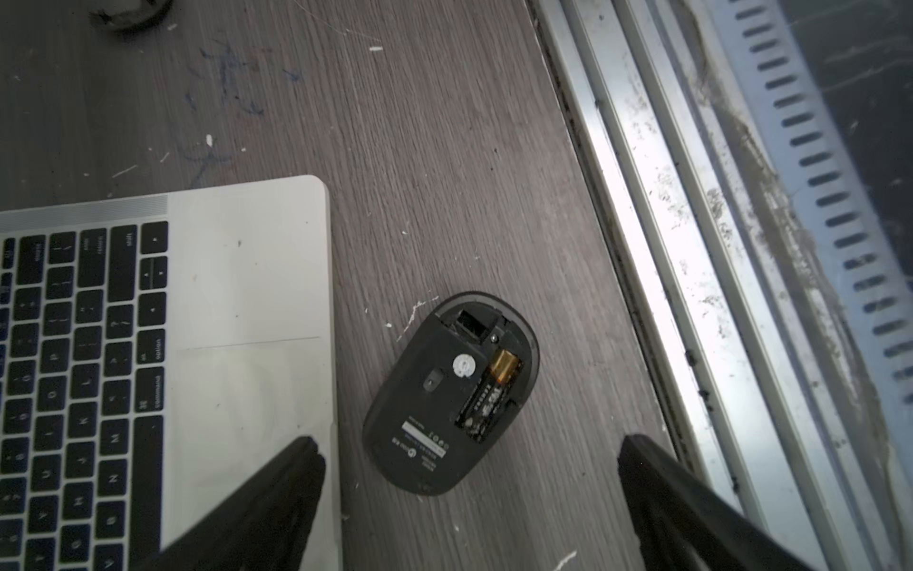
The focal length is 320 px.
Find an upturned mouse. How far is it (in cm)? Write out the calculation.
Location: (447, 395)
Opposite edges: (391, 483), (512, 307)
Span in pixels = √((512 − 391)² + (483 − 307)²) = 214 px
Actual span ≈ 9.5 cm
Distance from the camera = focal length × actual span ÷ span in pixels = 320 × 9.5 ÷ 214 = 14.2 cm
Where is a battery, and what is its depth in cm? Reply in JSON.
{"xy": [494, 387], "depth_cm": 14.7}
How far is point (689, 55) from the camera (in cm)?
18.3
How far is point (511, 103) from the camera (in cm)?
18.9
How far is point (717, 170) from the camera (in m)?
0.17
